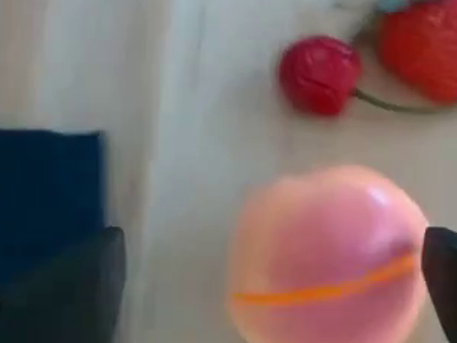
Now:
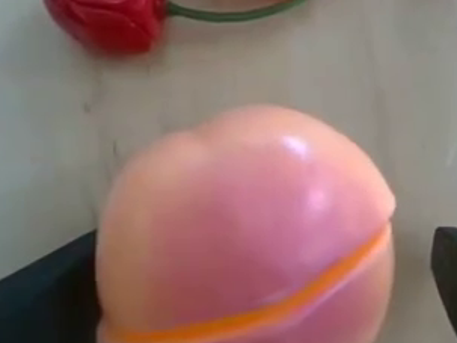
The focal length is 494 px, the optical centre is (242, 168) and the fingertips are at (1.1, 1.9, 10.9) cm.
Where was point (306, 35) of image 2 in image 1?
[447, 133]
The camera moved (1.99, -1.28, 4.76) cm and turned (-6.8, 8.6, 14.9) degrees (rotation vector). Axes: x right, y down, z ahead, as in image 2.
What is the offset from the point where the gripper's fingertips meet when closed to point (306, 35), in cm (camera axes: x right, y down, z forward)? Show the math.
In image 1: (447, 133)
Lens distortion: small
Corrected for the turn = (447, 133) rotated by (6.8, -8.6, -14.9) degrees = (346, 36)
Disparity in x = 346 - 306 = 40 px
Pixels from centre = 346 - 242 = 104 px
Depth = (focal length * move right - pixels from centre * move ahead) / disparity = (494 * 1.99 - 104 * 4.76) / 40 = (983.06 - 495.04) / 40 = 488.02 / 40 = 12.2 cm
Right of the camera = (x - centre x) * depth / focal length = (306 - 242) * 12.2 / 494 = 1.6 cm
Down from the camera = (y - centre y) * depth / focal length = (35 - 168) * 12.2 / 494 = -3.3 cm
Offset = (right, down, depth) - fingertips = (1.6, -3.3, 12.2) - (1.1, 1.9, 10.9) = (0.5, -5.2, 1.3) cm
If I closed now, would that point be between the fingertips? no
